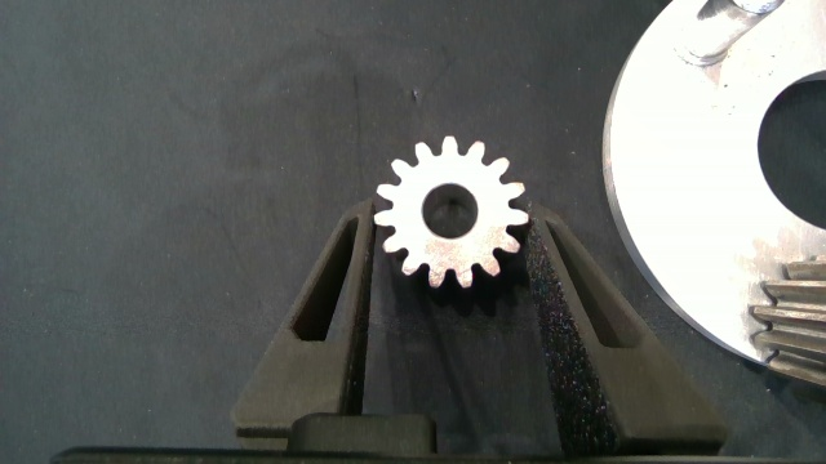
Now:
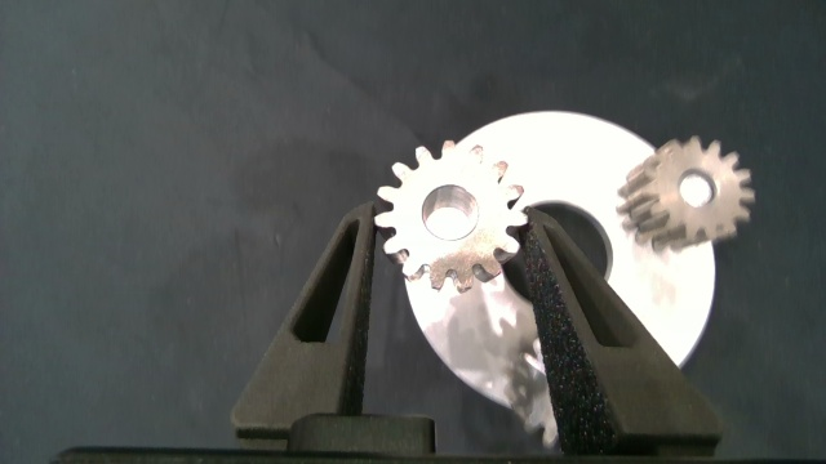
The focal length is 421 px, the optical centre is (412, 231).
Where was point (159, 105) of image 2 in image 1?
out of view
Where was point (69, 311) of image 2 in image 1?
[114, 168]
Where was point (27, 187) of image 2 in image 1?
out of view
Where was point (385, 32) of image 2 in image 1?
out of view
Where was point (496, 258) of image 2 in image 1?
on the gripper
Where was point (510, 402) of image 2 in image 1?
[756, 356]
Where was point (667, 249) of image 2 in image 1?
out of view
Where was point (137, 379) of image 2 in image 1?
[206, 270]
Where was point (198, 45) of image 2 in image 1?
out of view
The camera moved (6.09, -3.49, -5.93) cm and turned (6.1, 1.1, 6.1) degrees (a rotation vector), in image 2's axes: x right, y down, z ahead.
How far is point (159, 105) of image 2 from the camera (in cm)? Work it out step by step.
Match in image 1: out of view, so can't triangulate
Depth by eye ≈ 22.5 cm
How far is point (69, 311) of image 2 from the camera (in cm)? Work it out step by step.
Match in image 1: (114, 168)
Lens distortion: small
Without the rotation = (114, 168) rotated by (-6.1, -1.1, -6.1) degrees = (101, 245)
Disparity in y = 245 - 311 = -66 px
Pixels from centre = 245 - 231 = 14 px
Depth = (focal length · move down - pixels from centre · move ahead) / disparity = (421 · (-3.49) - 14 · (-5.93)) / (-66) = (-1469.29 - (-83.02)) / (-66) = -1386.27 / (-66) = 21.0 cm
